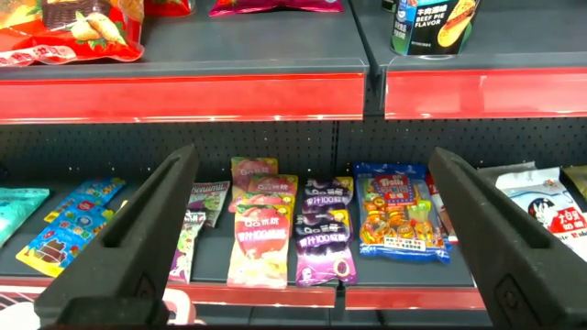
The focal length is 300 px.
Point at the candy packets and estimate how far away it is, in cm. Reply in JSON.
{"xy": [321, 234], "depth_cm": 59.6}
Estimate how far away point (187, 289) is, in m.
0.549
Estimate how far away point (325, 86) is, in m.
0.252
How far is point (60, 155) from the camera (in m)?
0.730
